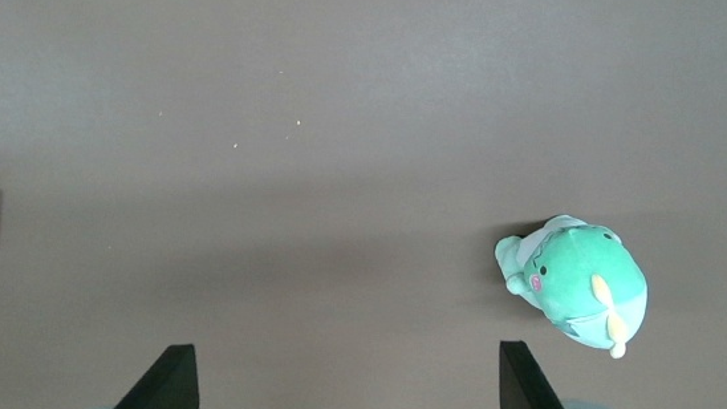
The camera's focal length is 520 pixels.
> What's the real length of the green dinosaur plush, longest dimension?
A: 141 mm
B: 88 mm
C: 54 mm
A
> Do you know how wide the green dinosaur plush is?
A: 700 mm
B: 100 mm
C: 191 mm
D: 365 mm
B
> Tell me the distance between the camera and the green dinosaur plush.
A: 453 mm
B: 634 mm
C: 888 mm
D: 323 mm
A
